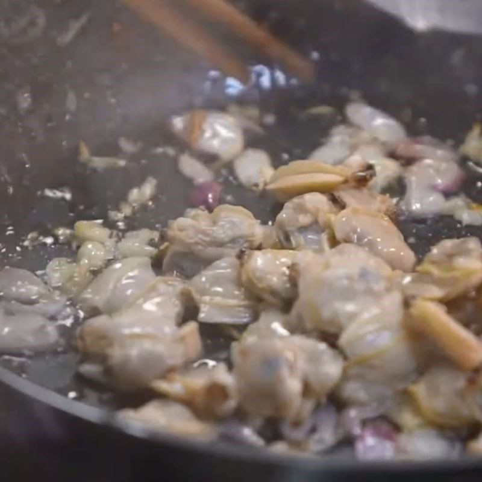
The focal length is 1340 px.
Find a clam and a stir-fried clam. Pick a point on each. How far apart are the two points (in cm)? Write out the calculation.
Clam: pixel (170, 419), depth ≈ 31.1 cm
Stir-fried clam: pixel (378, 352), depth ≈ 32.3 cm
Gap across the image ≈ 5.1 cm
Depth gap = 32.3 - 31.1 = 1.2 cm
Total distance = √(gap across the image² + depth gap²) = √(5.1² + 1.2²) = 5.2 cm
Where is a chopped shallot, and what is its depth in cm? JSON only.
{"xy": [206, 195], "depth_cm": 40.3}
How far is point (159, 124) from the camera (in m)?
0.44
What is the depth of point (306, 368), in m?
0.32
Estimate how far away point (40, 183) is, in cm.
40.8
